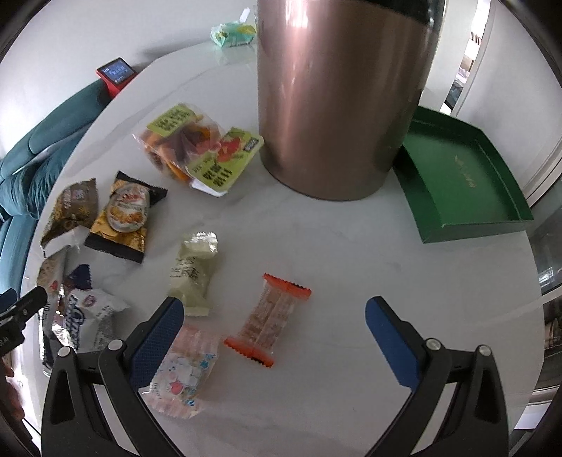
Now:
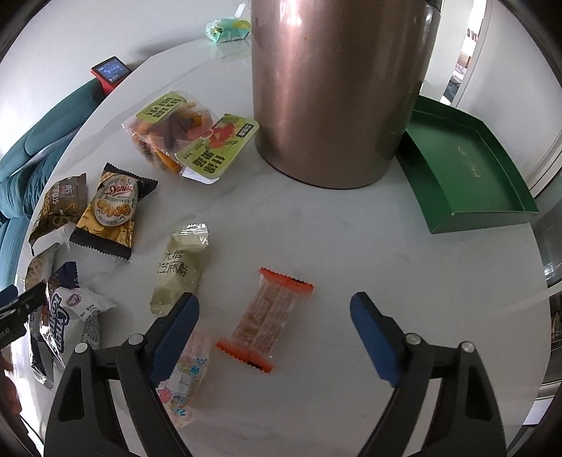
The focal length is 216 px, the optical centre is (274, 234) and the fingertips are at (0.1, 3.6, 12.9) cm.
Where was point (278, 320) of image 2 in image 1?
[279, 320]
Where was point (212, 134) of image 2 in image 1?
[220, 147]
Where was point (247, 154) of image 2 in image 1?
[253, 167]
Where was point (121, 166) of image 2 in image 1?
[132, 174]
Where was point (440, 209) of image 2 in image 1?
[433, 221]
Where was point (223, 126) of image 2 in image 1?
[230, 139]
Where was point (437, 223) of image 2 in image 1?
[429, 234]
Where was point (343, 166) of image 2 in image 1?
[342, 180]
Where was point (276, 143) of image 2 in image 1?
[279, 156]
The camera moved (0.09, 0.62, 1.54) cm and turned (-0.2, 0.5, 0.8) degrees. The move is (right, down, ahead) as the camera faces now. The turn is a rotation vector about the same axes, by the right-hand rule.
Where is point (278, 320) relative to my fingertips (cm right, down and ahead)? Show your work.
Match in image 1: (279, 320)
Lens distortion: small
Without the rotation = (279, 320) rotated by (0.2, -0.5, -0.8) degrees = (278, 319)
Parallax in y = 319 - 320 = -1 px, too small to triangulate
Estimated depth ≈ 11.8 cm
Right of the camera ≈ 0.2 cm
Down from the camera ≈ 4.9 cm
Offset = (right, down, depth) - fingertips = (0.2, 4.9, 11.8) - (0.1, 3.6, 12.9) = (0.1, 1.3, -1.1) cm
Would closing now pinch that exact spot? yes
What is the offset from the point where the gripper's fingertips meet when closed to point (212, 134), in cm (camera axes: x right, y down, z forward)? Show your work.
Match in image 1: (220, 147)
Lens distortion: too large to triangulate
Estimated depth ≈ 15.9 cm
Right of the camera ≈ -5.1 cm
Down from the camera ≈ -8.3 cm
Offset = (right, down, depth) - fingertips = (-5.1, -8.3, 15.9) - (0.1, 3.6, 12.9) = (-5.2, -11.9, 3.0) cm
Would closing now pinch that exact spot? no
